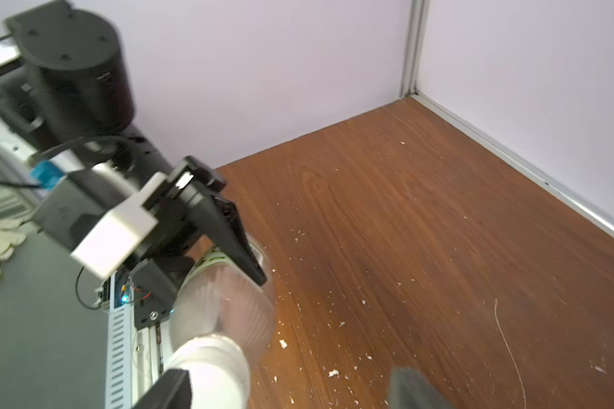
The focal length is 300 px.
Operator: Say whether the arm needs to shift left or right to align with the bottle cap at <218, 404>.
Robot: left
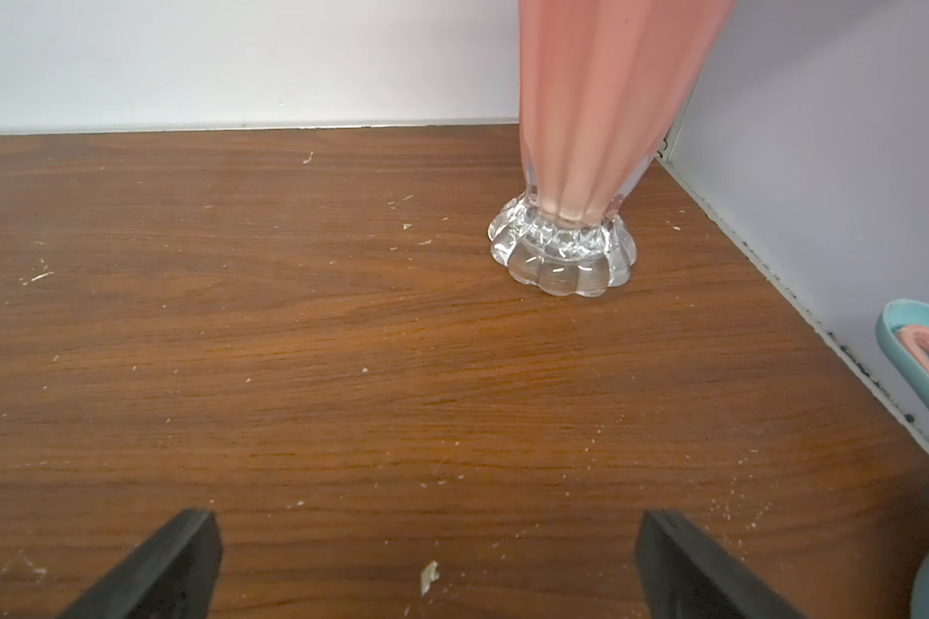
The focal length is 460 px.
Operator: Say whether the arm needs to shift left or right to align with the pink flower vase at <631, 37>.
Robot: right
